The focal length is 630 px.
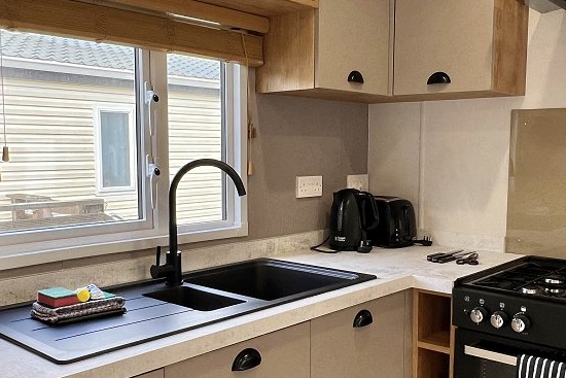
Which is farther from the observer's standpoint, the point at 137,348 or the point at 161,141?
the point at 161,141

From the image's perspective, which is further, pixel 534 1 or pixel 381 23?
pixel 381 23

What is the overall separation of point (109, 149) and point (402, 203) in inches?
50.6

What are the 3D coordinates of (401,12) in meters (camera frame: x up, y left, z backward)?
(0.71, -0.48, -2.58)

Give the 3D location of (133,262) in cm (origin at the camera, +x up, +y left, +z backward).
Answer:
(-24, 50, -210)

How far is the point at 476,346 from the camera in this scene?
199 cm

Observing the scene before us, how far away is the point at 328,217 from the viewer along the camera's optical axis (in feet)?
9.41

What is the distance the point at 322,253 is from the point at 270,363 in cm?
99

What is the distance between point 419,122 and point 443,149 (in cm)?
17

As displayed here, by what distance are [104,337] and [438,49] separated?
5.54 feet

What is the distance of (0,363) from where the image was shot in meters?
1.28

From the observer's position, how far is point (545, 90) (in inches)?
97.7

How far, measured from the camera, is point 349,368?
1950 millimetres

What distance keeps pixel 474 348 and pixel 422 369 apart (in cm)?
32

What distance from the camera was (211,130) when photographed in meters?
2.43

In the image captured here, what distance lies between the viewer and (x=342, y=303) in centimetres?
187

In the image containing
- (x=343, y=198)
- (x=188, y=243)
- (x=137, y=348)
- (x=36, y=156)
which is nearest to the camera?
(x=137, y=348)

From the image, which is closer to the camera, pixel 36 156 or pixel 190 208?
pixel 36 156

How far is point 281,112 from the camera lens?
8.56ft

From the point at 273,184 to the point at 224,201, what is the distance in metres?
0.22

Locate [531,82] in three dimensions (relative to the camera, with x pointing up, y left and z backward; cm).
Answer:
(42, -100, -252)

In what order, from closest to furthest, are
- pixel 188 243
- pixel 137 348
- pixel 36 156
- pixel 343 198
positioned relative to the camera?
pixel 137 348 → pixel 36 156 → pixel 188 243 → pixel 343 198

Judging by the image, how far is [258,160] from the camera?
2526 mm
